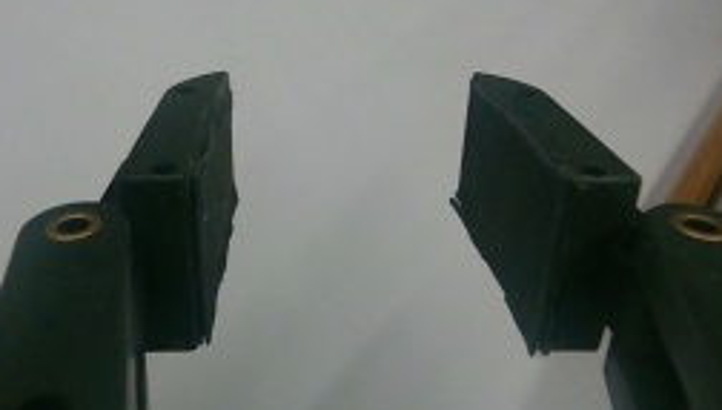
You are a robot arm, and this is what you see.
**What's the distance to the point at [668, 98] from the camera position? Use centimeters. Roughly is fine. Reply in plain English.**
Roughly 23 centimetres.

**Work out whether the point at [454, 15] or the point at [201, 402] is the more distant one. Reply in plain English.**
The point at [454, 15].

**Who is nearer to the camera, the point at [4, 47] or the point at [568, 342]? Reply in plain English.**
Closer: the point at [568, 342]

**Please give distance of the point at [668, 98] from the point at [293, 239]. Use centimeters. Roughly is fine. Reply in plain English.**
Roughly 15 centimetres in a straight line.

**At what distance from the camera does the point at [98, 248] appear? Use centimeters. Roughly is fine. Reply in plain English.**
That's 7 centimetres.

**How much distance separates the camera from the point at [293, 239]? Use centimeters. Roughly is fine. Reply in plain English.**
Maybe 17 centimetres.

